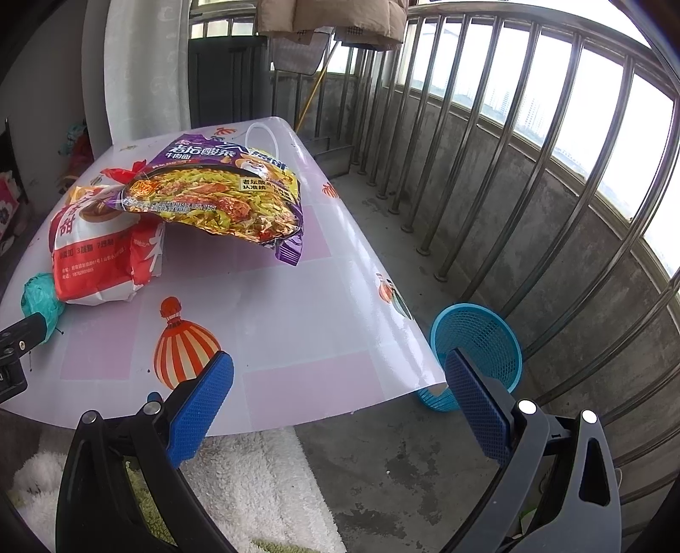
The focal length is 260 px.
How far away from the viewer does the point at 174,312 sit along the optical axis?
0.661ft

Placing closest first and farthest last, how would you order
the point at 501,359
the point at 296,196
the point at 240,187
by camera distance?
1. the point at 240,187
2. the point at 296,196
3. the point at 501,359

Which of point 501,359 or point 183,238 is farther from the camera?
point 501,359

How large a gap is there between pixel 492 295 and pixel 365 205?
0.745 metres

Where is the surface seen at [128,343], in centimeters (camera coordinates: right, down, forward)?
(-18.2, 5.4, 17.1)

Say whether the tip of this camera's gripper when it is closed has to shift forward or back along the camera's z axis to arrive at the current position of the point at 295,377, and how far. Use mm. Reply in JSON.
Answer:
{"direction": "forward", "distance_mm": 51}

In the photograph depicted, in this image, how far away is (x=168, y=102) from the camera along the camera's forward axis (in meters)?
0.668

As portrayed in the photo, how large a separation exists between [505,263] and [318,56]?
4.519 ft

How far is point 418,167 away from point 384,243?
38.0 cm

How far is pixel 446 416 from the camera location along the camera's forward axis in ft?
2.032

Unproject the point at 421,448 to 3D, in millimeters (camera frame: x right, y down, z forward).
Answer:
(219, 433, 555)

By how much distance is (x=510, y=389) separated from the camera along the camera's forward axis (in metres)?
0.450

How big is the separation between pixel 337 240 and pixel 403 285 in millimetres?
694

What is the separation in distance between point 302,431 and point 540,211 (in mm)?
926

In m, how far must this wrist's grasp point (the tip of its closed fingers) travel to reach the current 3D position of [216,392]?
0.063

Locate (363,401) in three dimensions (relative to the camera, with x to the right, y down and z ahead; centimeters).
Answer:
(1.8, 8.5, 17.2)

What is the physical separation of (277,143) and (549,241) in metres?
0.795

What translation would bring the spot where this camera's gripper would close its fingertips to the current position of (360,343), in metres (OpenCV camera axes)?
(0.018, 0.013, 0.075)

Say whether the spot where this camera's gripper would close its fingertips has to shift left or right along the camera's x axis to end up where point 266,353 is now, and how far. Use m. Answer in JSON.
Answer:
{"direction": "left", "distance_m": 0.055}

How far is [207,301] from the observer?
0.214 m

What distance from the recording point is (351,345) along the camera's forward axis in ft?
0.663

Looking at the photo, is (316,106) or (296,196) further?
(316,106)

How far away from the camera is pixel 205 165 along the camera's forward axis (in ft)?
0.694

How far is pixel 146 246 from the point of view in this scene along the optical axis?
0.185 m

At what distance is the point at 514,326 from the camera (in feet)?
2.517

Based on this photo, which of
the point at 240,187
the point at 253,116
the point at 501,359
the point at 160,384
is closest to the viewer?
the point at 160,384

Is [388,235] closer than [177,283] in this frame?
No
